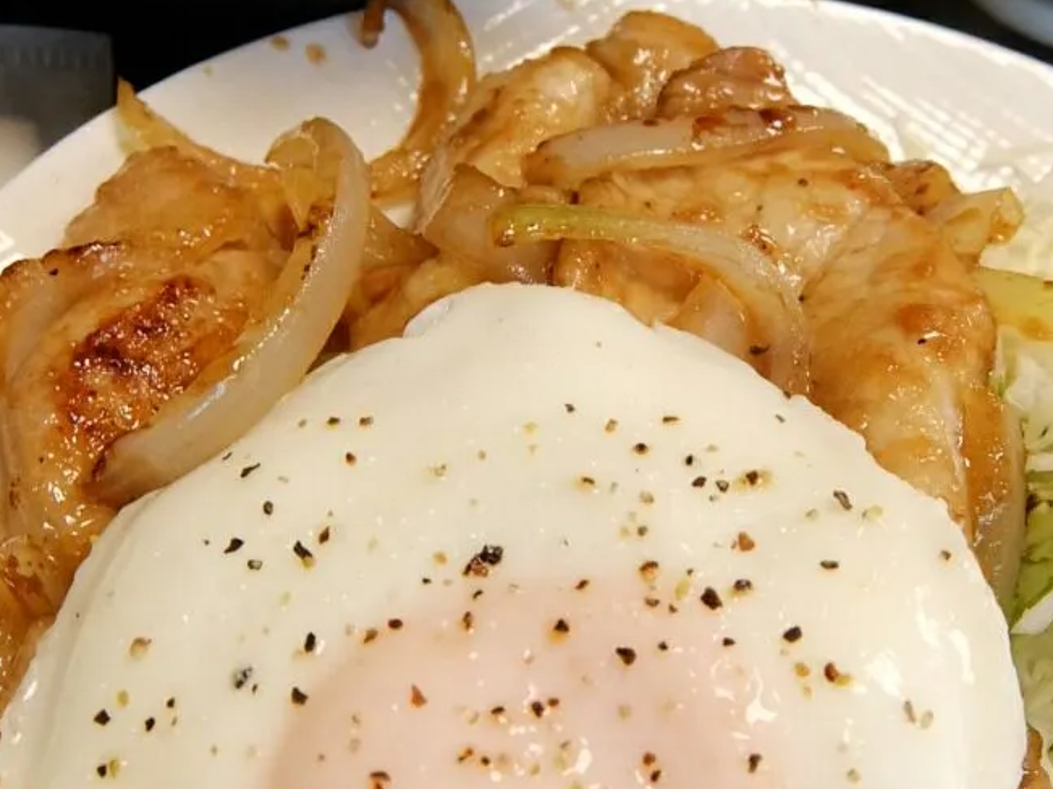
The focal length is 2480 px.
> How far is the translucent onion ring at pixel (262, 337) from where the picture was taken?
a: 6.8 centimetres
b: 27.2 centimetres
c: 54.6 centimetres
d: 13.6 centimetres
b
